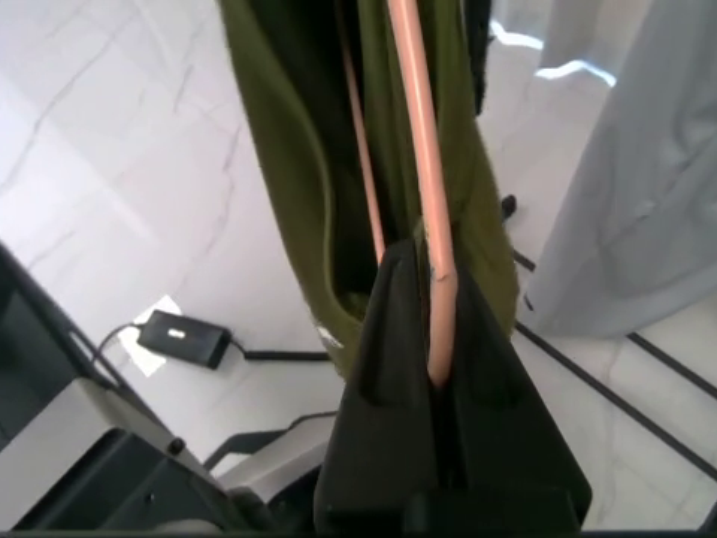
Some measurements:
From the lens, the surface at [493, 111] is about 1.382 metres away.
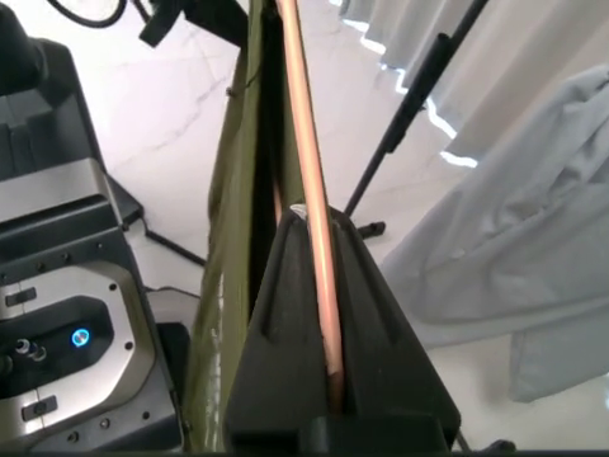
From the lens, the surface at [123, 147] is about 1.329 metres away.
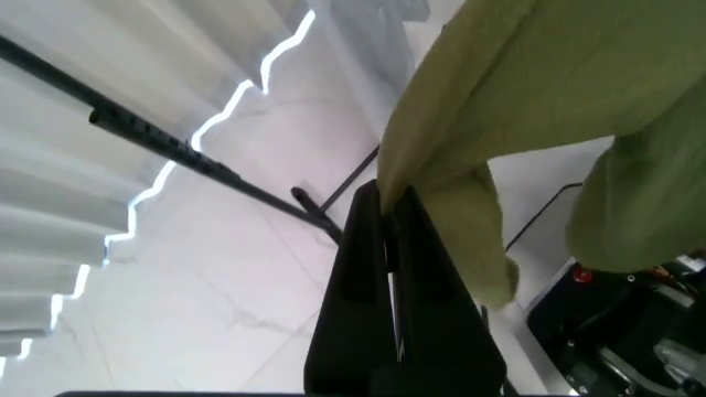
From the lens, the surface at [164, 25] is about 1.089 metres away.
